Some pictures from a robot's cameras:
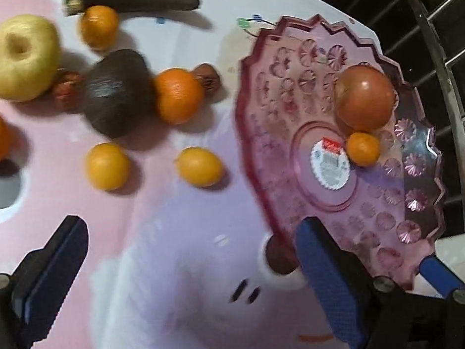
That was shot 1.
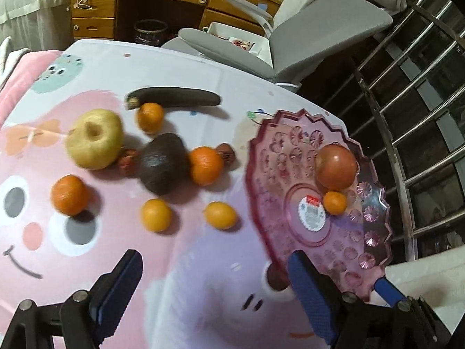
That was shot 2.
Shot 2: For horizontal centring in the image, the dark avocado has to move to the right.
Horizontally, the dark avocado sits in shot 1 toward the left.
